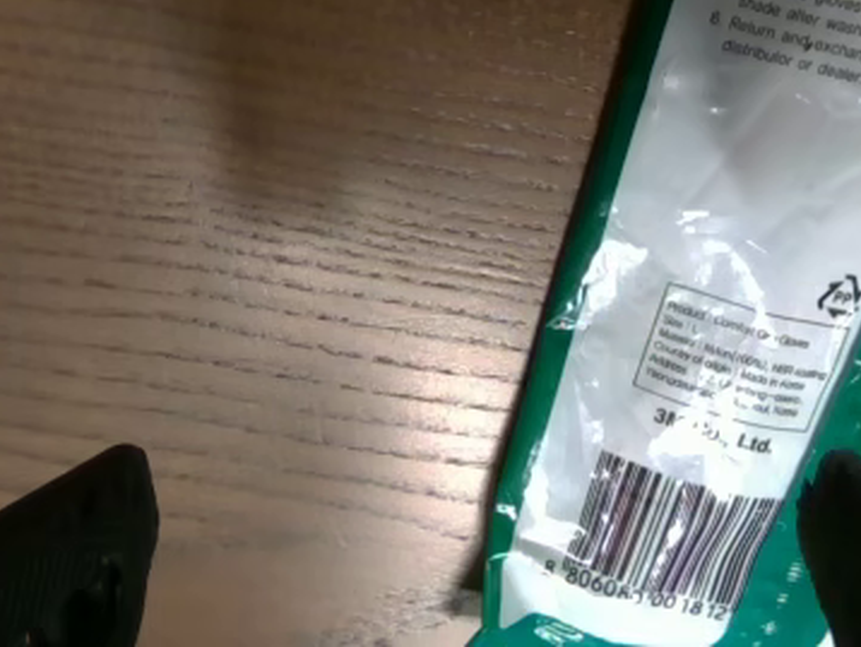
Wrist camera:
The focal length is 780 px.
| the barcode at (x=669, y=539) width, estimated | 3.4 centimeters |
